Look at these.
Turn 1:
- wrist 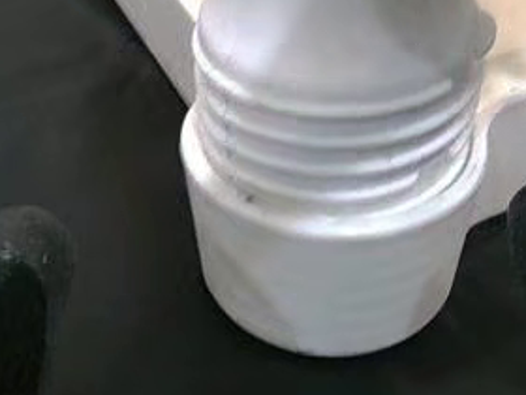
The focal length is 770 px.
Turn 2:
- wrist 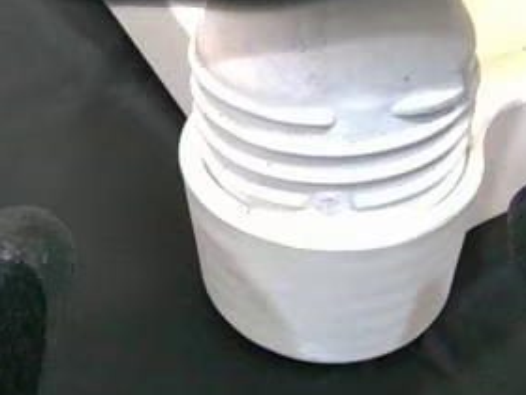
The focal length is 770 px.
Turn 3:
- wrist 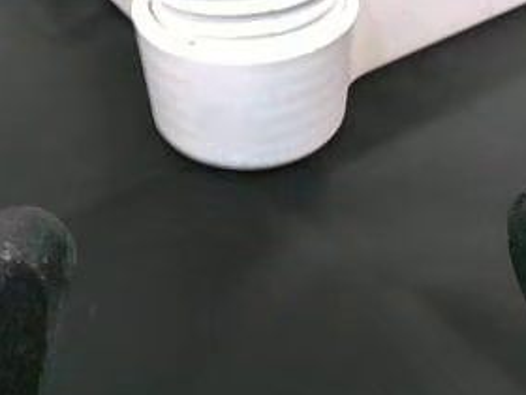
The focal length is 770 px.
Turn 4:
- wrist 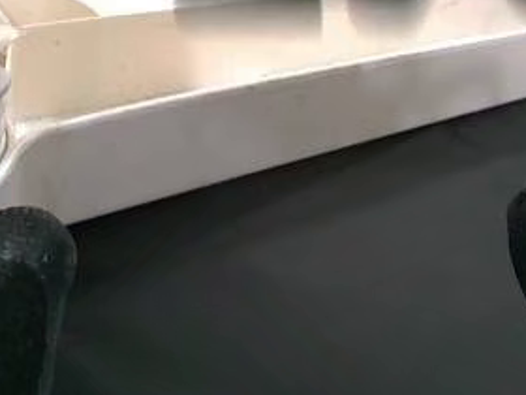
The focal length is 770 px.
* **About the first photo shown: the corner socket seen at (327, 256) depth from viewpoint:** 14 cm.
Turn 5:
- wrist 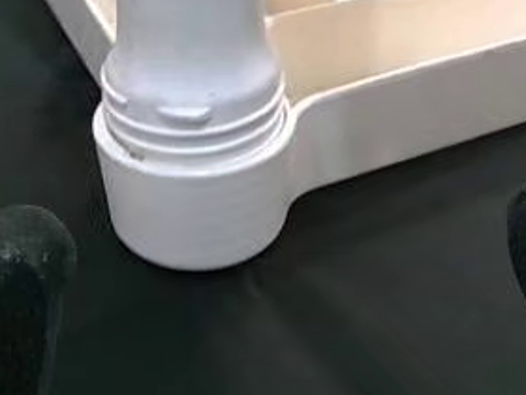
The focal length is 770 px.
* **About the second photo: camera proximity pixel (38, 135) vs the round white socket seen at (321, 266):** The round white socket seen at (321, 266).
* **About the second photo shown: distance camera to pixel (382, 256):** 14 cm.
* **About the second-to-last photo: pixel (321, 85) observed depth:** 26 cm.
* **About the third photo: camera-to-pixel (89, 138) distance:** 22 cm.
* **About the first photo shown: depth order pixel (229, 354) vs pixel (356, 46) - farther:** Pixel (229, 354).
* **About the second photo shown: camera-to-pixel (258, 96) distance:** 12 cm.
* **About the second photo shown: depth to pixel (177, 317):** 17 cm.
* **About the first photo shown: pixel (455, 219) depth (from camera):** 14 cm.
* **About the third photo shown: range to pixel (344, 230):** 19 cm.
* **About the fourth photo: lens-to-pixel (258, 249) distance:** 24 cm.
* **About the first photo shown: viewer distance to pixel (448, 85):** 12 cm.
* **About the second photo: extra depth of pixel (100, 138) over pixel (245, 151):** 9 cm.
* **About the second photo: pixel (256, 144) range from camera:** 13 cm.
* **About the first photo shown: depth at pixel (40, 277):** 9 cm.
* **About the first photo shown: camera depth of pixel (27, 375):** 8 cm.
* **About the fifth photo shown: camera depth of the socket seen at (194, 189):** 20 cm.
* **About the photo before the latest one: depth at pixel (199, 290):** 22 cm.
